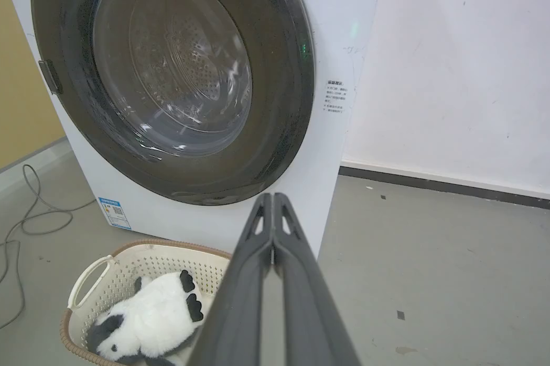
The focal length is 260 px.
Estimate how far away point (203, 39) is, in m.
0.42
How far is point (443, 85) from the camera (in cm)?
78.7
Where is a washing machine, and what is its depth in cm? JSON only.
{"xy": [200, 87], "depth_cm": 48.3}
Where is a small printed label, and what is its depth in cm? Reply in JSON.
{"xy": [335, 92], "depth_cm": 38.1}
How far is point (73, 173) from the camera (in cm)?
105.1
